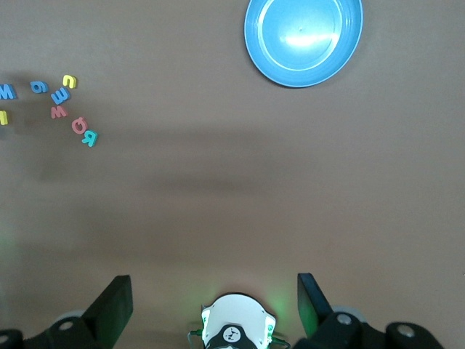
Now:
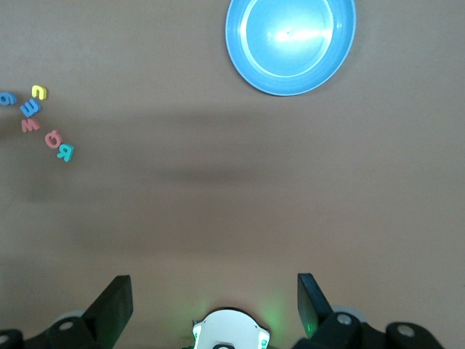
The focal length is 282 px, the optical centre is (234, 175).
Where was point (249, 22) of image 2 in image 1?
[265, 19]
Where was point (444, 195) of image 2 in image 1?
[444, 185]
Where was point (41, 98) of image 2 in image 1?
[71, 87]
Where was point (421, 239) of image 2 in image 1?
[422, 227]
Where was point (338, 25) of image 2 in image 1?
[347, 22]
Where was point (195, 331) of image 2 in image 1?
[203, 315]
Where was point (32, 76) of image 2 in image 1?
[64, 67]
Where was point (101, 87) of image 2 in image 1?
[127, 77]
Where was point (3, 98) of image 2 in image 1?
[36, 86]
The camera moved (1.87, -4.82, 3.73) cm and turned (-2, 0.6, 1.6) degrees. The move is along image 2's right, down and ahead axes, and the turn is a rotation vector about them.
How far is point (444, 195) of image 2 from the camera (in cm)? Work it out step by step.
In image 1: (444, 185)
Lens distortion: small
With the camera's turn undone = (444, 185) rotated by (2, -0.6, -1.6) degrees = (439, 169)
Shift in y = 169 − 195 = -26 px
Pixels from centre = 169 − 175 = -6 px
Depth = (focal length × move down − pixels from centre × move ahead) / shift = (282 × (-4.82) − (-6) × 3.73) / (-26) = (-1359.24 − (-22.38)) / (-26) = -1336.86 / (-26) = 51.4 cm
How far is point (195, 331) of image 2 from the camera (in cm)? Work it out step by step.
In image 1: (203, 315)
Lens distortion: small
With the camera's turn undone = (203, 315) rotated by (2, -0.6, -1.6) degrees = (204, 304)
Shift in y = 304 − 331 = -27 px
Pixels from centre = 304 − 175 = 129 px
Depth = (focal length × move down − pixels from centre × move ahead) / shift = (282 × (-4.82) − 129 × 3.73) / (-27) = (-1359.24 − 481.17) / (-27) = -1840.41 / (-27) = 68.2 cm
